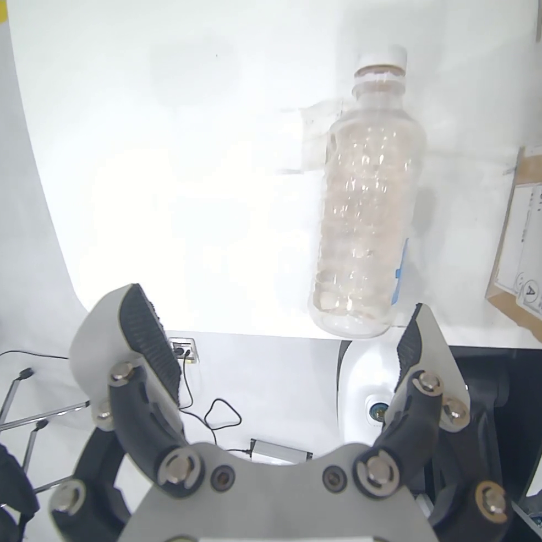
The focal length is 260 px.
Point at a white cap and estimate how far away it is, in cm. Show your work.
Location: (392, 55)
Opposite edges: (358, 59), (406, 58)
Apparent size = √((406 − 358)² + (59 − 58)²) = 48 px
Actual size ≈ 2.7 cm
Distance from the camera = focal length × actual size / apparent size = 260 × 2.7 / 48 = 14.6 cm
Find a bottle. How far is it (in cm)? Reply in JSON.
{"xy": [375, 150], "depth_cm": 14.6}
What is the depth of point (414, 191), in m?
0.157
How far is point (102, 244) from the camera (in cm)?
27.2
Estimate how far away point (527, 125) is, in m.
0.169
